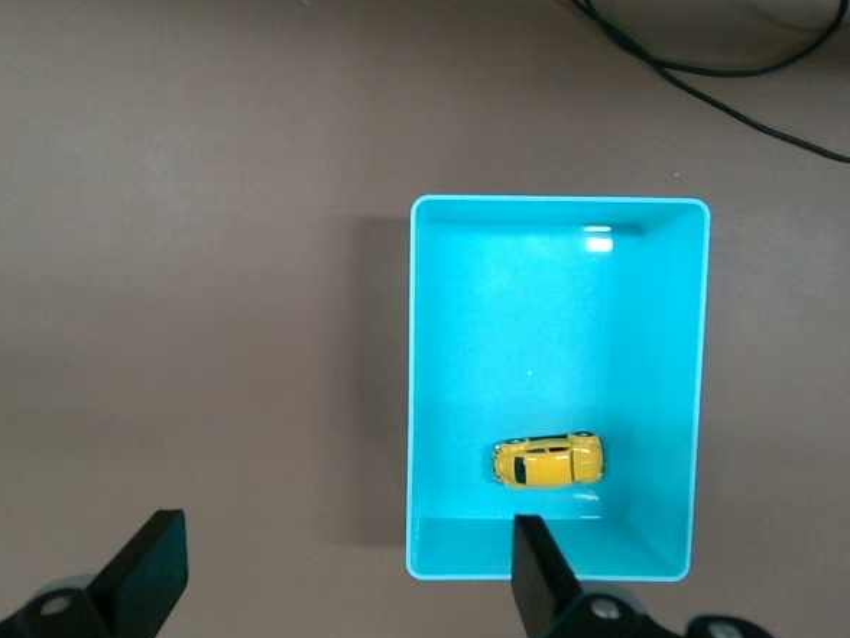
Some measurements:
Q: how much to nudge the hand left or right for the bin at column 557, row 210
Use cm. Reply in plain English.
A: Roughly 15.7 centimetres right for the bin.
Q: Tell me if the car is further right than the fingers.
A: Yes.
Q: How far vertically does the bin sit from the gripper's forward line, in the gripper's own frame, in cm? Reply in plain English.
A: 11.9 centimetres up in the wrist view.
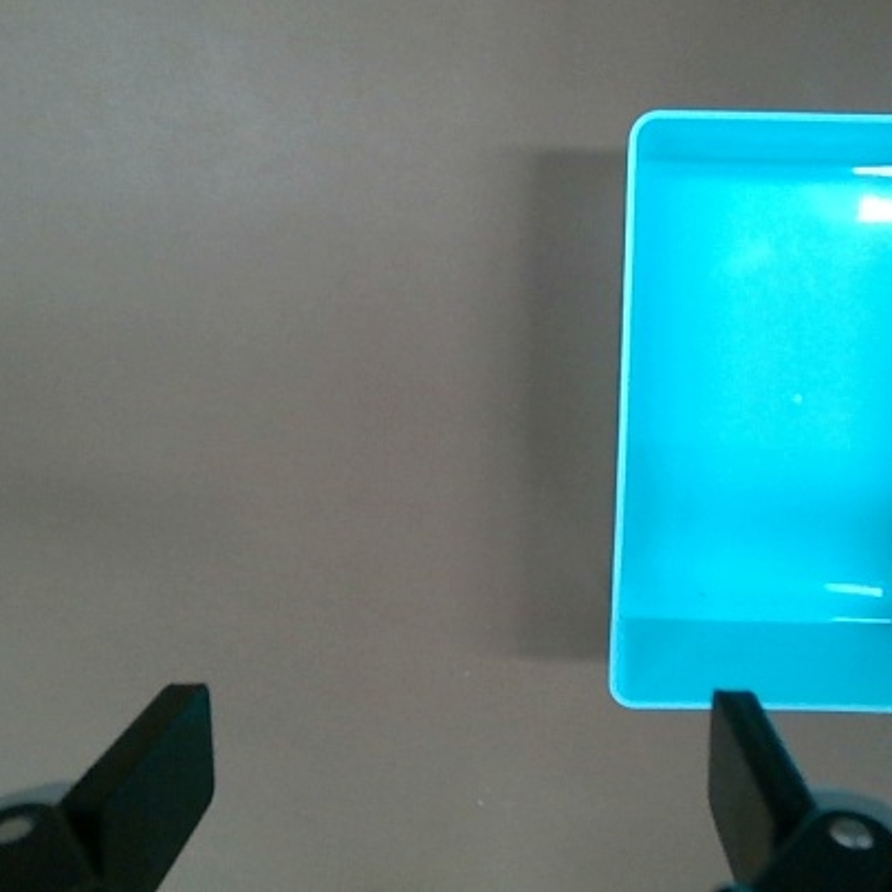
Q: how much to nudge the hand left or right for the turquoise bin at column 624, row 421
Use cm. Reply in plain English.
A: Roughly 6.7 centimetres right for the turquoise bin.
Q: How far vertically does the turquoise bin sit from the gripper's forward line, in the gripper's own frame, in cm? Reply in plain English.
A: 1.4 centimetres up in the wrist view.
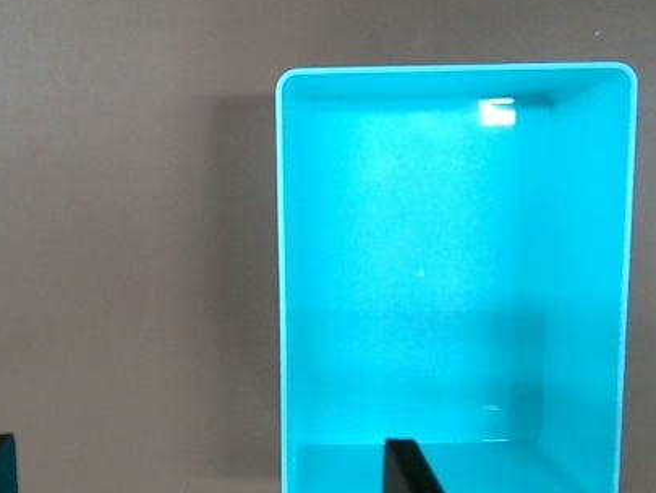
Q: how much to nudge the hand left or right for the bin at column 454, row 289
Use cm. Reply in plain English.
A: Roughly 19.0 centimetres right for the bin at column 454, row 289.
